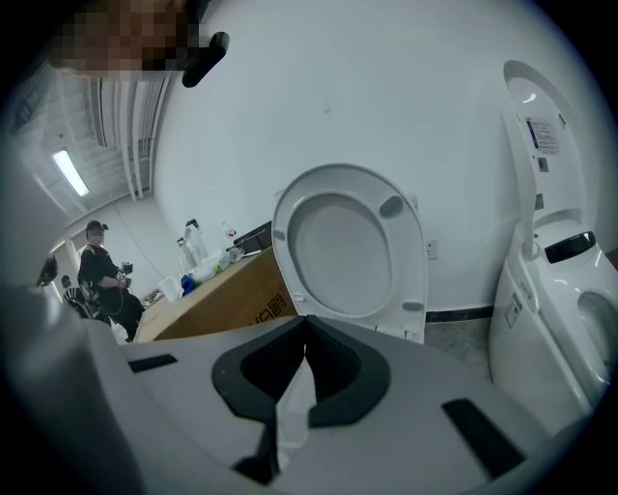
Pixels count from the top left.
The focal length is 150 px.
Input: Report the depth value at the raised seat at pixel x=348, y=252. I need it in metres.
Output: It's 0.302 m away.
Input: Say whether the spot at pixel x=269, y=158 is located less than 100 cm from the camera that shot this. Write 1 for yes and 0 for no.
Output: 1
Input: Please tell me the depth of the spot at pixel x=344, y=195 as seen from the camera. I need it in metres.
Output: The spot at pixel x=344, y=195 sits about 0.253 m away.
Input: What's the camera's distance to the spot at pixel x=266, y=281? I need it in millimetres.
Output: I'd estimate 585 mm.
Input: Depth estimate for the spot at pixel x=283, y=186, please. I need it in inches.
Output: It's 25.8 in away.
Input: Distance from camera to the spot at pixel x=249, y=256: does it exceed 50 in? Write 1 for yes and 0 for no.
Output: 0
